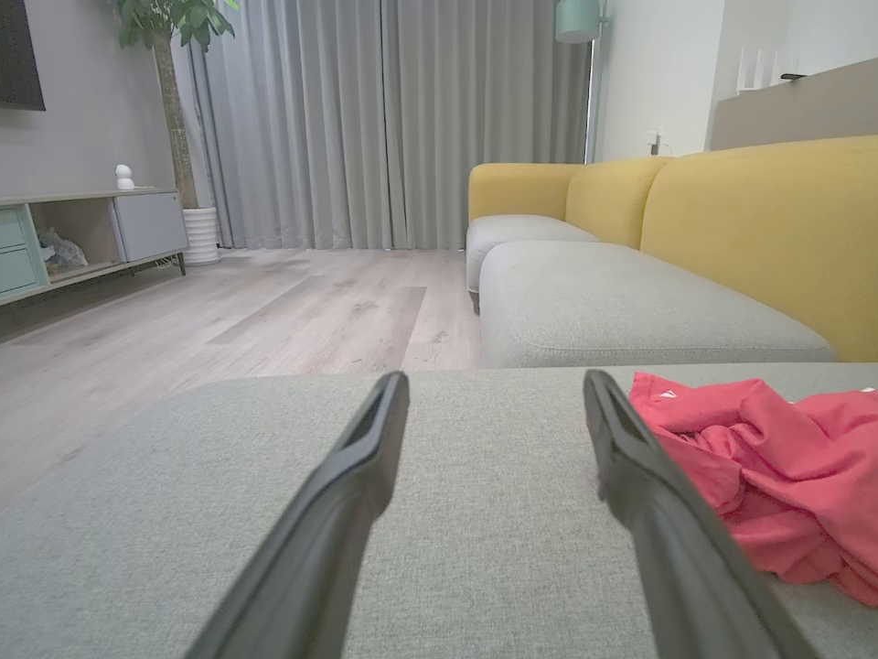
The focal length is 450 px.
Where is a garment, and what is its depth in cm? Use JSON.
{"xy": [812, 484], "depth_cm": 21.8}
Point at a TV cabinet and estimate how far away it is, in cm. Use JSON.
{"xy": [18, 248], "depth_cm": 157.2}
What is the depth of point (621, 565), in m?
0.24
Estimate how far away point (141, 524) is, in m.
0.27
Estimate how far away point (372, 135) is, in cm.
339.1
